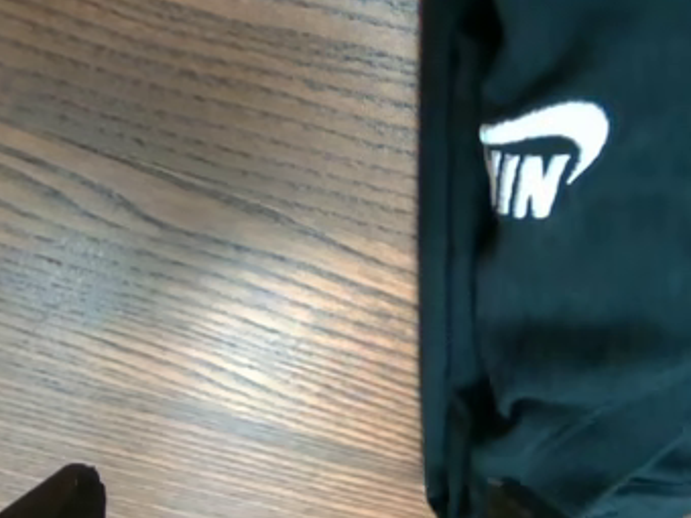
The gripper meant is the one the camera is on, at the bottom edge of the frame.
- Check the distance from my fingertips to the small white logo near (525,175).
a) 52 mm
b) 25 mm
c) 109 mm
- c
